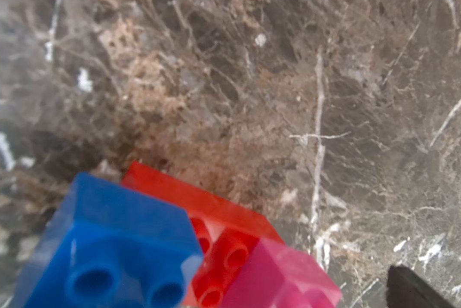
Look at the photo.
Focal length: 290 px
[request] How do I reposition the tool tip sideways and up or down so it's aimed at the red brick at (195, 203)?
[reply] 1.8 centimeters to the left / 2.2 centimeters up
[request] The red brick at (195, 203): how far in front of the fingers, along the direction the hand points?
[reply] approximately 1.1 centimeters
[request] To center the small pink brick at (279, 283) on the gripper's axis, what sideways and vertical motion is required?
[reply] 0.9 centimeters to the right / 0.5 centimeters up
